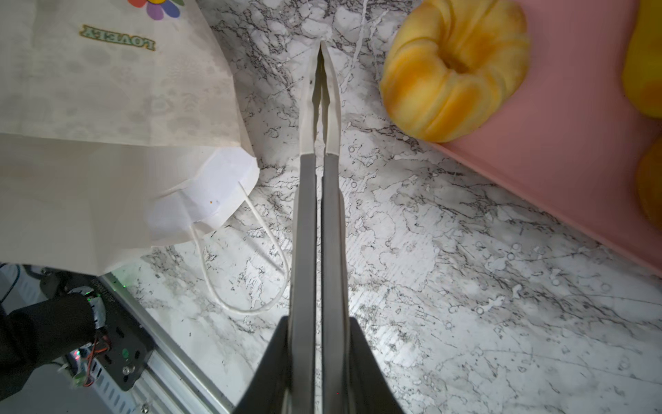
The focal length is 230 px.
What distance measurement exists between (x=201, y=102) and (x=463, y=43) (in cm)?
19.2

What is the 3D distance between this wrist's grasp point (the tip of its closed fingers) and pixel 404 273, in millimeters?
132

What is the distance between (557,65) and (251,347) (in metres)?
0.352

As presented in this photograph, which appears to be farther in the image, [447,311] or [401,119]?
[447,311]

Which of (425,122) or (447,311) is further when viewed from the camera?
(447,311)

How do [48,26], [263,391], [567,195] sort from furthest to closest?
[567,195] > [48,26] > [263,391]

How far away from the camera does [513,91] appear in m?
0.147

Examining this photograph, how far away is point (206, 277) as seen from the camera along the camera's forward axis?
0.254m

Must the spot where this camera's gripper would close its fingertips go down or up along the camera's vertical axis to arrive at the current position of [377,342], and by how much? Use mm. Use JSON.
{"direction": "down", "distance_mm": 70}

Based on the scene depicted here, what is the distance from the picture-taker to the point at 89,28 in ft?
0.477

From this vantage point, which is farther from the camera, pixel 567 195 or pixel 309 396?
pixel 567 195

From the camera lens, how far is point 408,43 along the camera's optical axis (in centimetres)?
15.1

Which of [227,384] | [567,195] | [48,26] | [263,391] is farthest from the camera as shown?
[227,384]

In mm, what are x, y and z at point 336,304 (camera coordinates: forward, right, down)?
(80, 5, 34)

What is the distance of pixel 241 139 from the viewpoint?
0.180 meters

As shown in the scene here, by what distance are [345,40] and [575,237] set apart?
238 millimetres

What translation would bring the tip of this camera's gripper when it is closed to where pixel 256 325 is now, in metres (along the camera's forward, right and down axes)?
(0.148, -0.067, 0.073)

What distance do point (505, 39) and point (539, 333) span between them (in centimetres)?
19.9

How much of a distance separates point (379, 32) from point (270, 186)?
169 millimetres

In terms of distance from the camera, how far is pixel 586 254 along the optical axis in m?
0.168

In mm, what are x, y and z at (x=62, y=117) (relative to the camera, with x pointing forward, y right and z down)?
(132, -148, -44)

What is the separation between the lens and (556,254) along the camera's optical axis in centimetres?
17.3

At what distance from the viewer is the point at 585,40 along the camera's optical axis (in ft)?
0.546

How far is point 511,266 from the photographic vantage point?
0.594 feet

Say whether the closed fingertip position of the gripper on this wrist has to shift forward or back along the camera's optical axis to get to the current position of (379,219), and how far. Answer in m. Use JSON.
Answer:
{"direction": "forward", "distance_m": 0.114}

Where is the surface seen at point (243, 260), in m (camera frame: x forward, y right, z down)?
(0.247, -0.083, 0.061)

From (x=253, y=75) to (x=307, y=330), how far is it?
0.796 feet
